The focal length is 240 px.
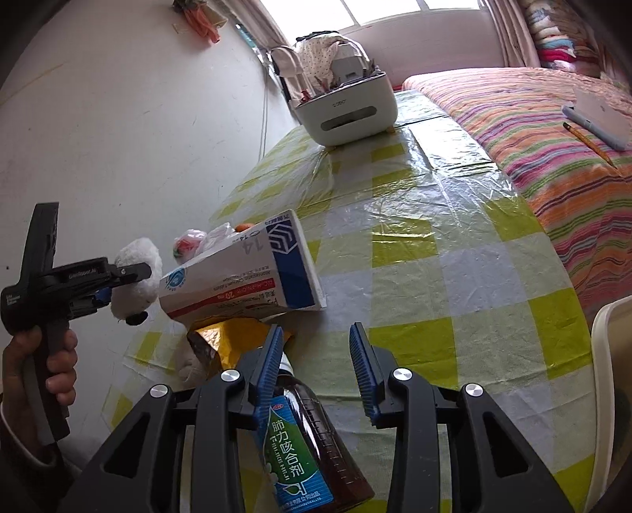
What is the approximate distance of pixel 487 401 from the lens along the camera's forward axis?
0.06 metres

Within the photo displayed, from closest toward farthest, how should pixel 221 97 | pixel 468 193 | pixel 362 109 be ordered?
pixel 468 193, pixel 362 109, pixel 221 97

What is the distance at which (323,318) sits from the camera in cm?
18.5

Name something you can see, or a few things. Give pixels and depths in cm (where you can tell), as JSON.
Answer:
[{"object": "striped bed", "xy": [553, 157]}, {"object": "notebook", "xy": [600, 113]}, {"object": "brown syrup bottle", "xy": [311, 438]}, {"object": "white-and-blue medicine box", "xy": [240, 272], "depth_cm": 16.9}, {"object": "gold wrapper", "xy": [232, 339], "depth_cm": 14.6}]

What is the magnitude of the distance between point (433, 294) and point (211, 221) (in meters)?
0.49

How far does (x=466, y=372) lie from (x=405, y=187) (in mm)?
213

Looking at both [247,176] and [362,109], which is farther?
[247,176]

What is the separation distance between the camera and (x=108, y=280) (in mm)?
162

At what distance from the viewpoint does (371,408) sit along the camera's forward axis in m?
0.07

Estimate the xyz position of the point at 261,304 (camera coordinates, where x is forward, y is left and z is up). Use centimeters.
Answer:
(17.2, 4.0, -2.6)

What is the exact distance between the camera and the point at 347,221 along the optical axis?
0.26 metres

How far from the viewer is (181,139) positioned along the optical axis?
0.67 meters

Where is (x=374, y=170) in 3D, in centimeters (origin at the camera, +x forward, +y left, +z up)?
(32.2, -8.3, 14.1)

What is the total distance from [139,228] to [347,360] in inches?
26.15

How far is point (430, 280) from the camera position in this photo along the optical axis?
0.532ft

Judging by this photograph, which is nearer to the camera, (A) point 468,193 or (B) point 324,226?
(A) point 468,193

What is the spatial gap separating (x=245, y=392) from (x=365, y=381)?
0.04 metres

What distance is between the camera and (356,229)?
243mm
